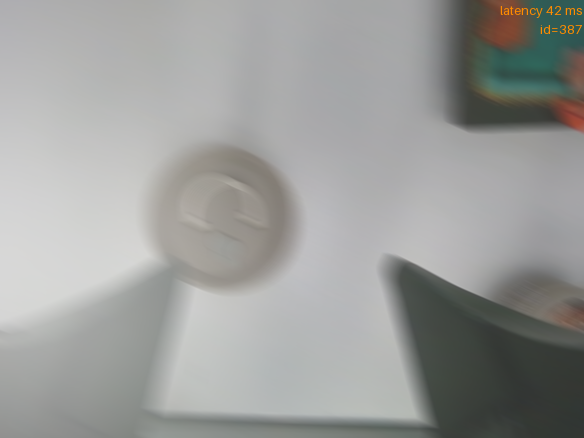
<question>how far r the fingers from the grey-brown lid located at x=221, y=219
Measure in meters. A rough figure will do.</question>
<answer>0.14</answer>
